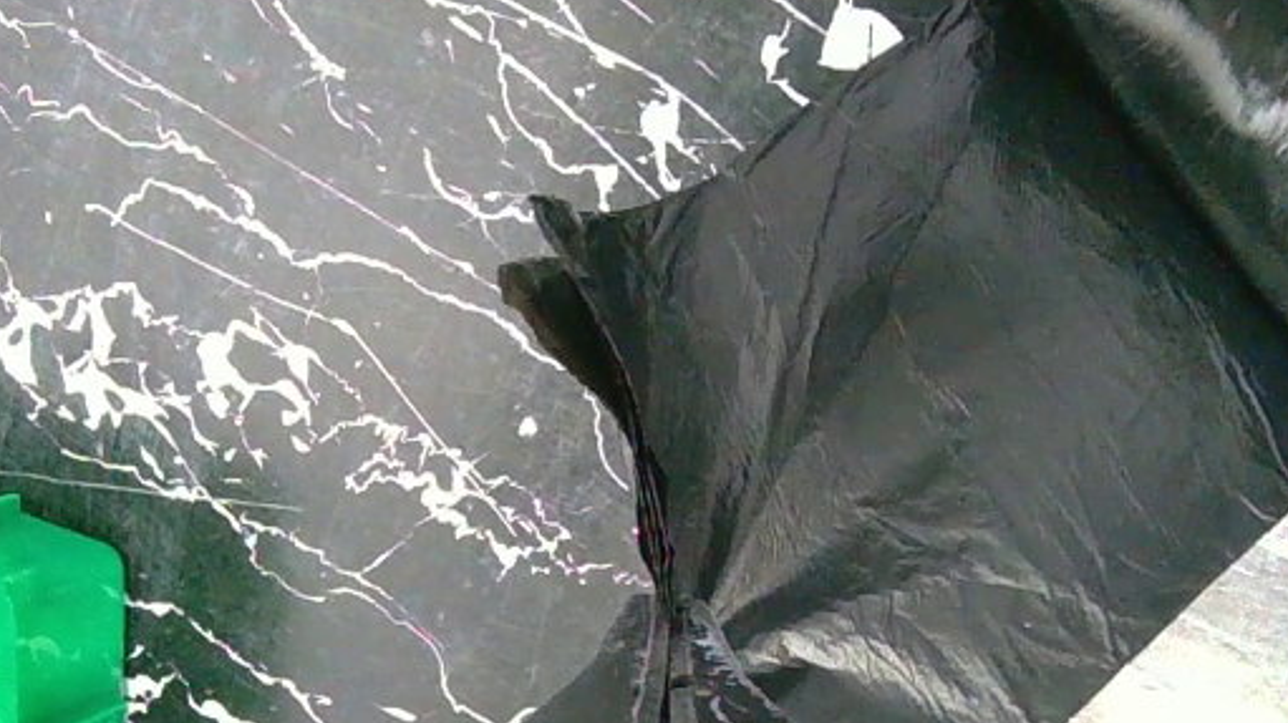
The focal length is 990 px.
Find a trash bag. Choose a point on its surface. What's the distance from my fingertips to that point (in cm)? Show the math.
Where the fingertips would meet: pixel (666, 623), depth: about 14.9 cm
Trash bag: pixel (974, 366), depth: about 21.1 cm
Forward = object depth - fingertip depth = 21.1 - 14.9 = 6.2 cm
Right of the fingertips: about 6.5 cm
Down from the fingertips: about -4.7 cm
Straight-line distance = sqrt(forward^2 + right^2 + down^2) = sqrt(6.2^2 + 6.5^2 + (-4.7)^2) = 10.1 cm
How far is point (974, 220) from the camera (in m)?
0.205
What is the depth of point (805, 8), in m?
0.213
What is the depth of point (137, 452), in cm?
30.8
